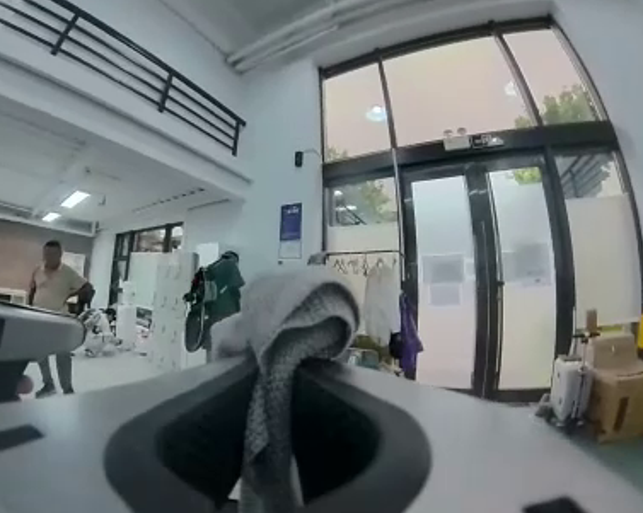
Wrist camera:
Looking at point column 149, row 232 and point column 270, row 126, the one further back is point column 149, row 232.
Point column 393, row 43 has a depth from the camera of 2.89 m.
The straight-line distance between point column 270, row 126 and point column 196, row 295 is 2.48 m.
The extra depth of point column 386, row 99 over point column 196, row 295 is 0.61 m.
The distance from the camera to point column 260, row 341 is 0.10 m.
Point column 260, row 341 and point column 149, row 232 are 5.23 m apart.
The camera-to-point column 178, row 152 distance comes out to 2.30 m.
